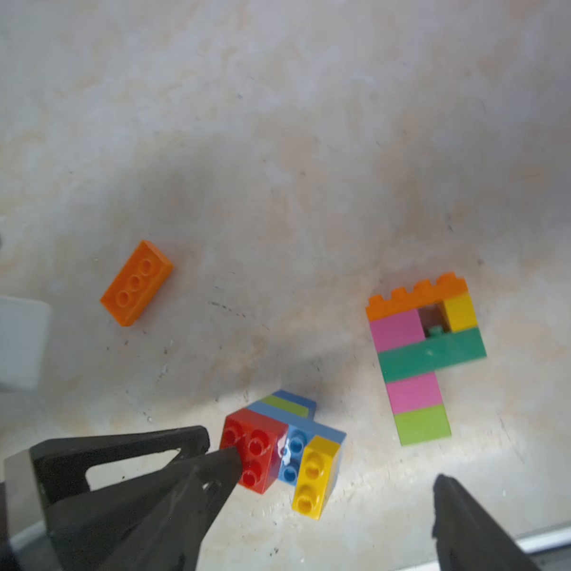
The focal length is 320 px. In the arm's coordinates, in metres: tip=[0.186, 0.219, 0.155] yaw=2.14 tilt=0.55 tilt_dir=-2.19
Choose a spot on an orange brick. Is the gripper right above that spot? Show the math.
Orange brick: pixel (147, 268)
Going straight down, the gripper lands at: (367, 384)
Gap right in the image ≈ -0.180 m
Gap up in the image ≈ 0.083 m
Image right, in the arm's axes = (cos(yaw), sin(yaw)) = (cos(2.14), sin(2.14)) = (-0.539, 0.842)
Image up, in the arm's axes = (-sin(yaw), cos(yaw)) = (-0.842, -0.539)
Move = gap right * image right + gap up * image up = -0.180 * (-0.539, 0.842) + 0.083 * (-0.842, -0.539) = (0.027, -0.196) m
New position = tip + move = (0.186, 0.219) + (0.027, -0.196) = (0.213, 0.023) m
Length of the move = sqrt(0.027^2 + (-0.196)^2) = 0.198 m
Lined up (within 0.02 m)? 0.198 >= 0.02, so no
